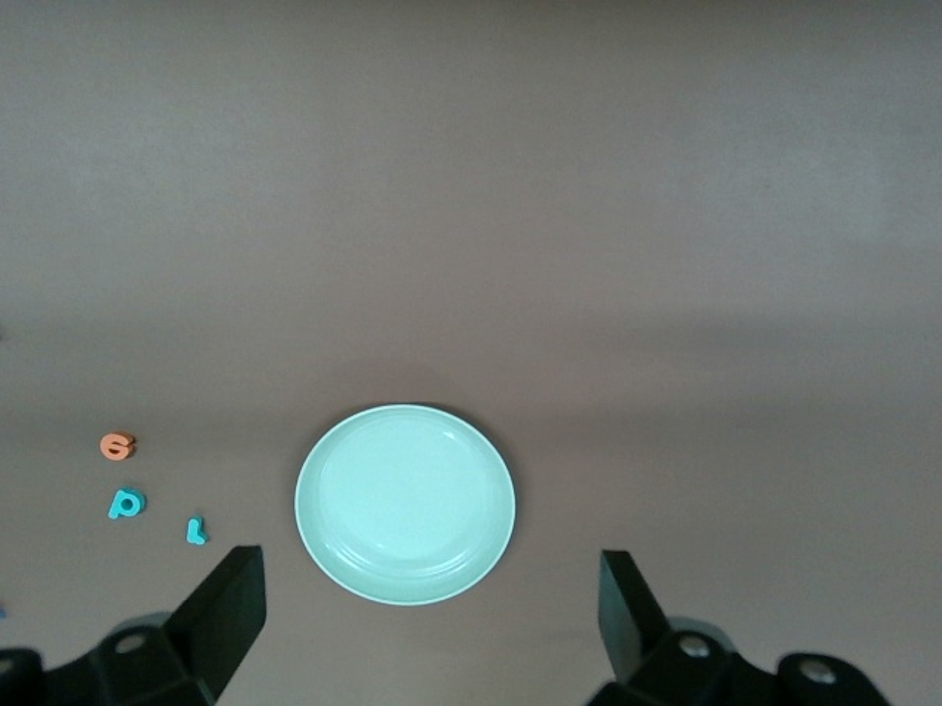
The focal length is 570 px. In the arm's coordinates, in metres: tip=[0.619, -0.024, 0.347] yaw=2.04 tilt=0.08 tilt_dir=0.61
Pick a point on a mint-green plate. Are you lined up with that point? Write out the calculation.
Mint-green plate: pixel (404, 496)
Spot straight below the gripper: (454, 347)
Error right in the image ≈ -0.049 m
Error up in the image ≈ -0.140 m
Image right, in the arm's axes = (cos(yaw), sin(yaw)) = (cos(2.04), sin(2.04)) = (-0.452, 0.892)
Image up, in the arm's axes = (-sin(yaw), cos(yaw)) = (-0.892, -0.452)
Move = error right · image right + error up · image up = -0.049 · (-0.452, 0.892) + (-0.140) · (-0.892, -0.452) = (0.147, 0.020) m
Target = tip + move = (0.619, -0.024) + (0.147, 0.020) = (0.766, -0.004) m
Distance to move = √(0.147² + 0.020²) = 0.148 m
Lined up (within 0.02 m)? 0.148 ≥ 0.02, so no
